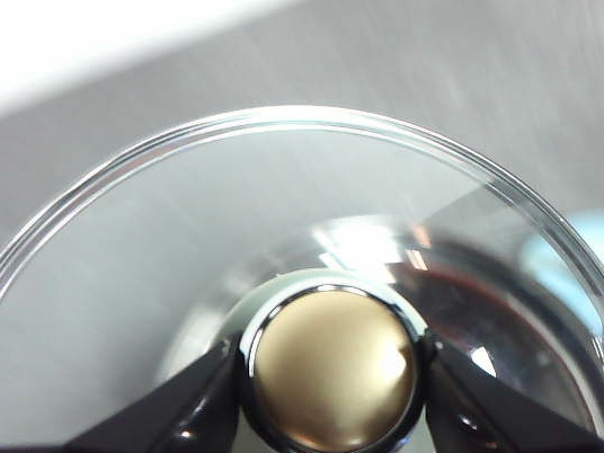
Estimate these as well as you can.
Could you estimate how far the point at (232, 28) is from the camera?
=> 70.5cm
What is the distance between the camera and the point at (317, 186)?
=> 53.1cm
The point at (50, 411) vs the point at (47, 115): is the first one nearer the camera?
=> yes
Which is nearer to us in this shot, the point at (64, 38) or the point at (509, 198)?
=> the point at (509, 198)
